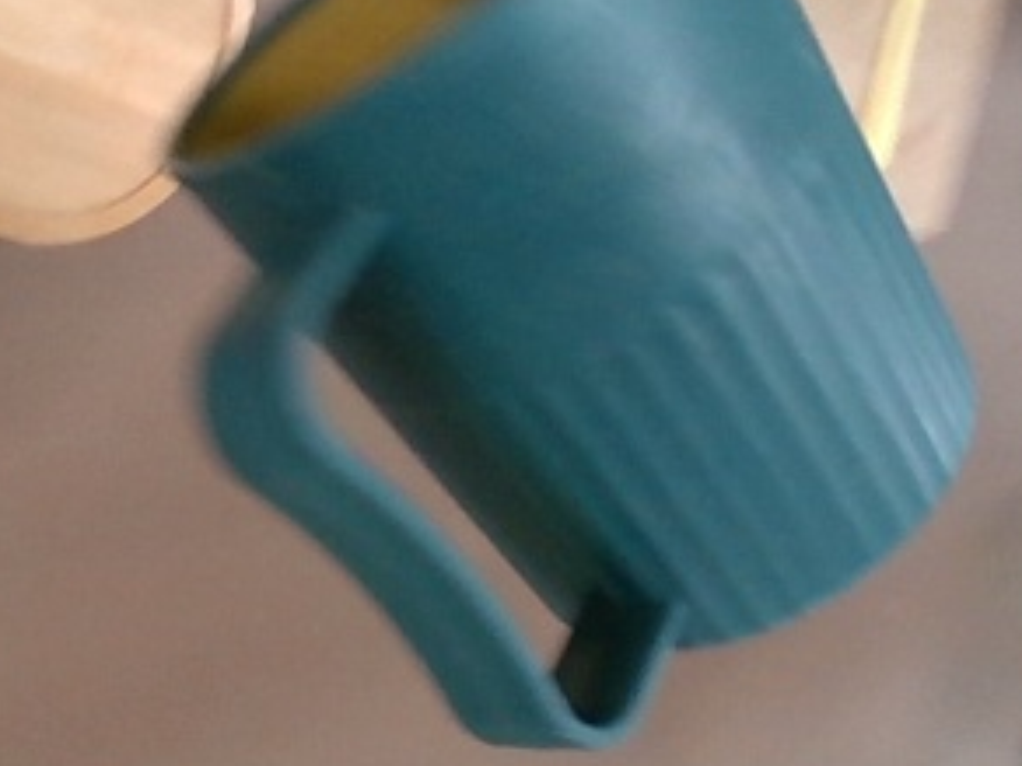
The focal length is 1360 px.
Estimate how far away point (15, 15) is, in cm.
36.2
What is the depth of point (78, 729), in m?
0.468
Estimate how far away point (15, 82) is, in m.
0.368
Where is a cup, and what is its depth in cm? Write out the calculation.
Position in the image: (547, 173)
Edge pixels: (259, 494), (845, 104)
Size in pixels = sqrt((845 - 259)^2 + (494 - 104)^2) = 704 px
True size: about 9.0 cm
Distance from the camera = focal length * true size / size in pixels = 1360 * 9.0 / 704 = 17.4 cm
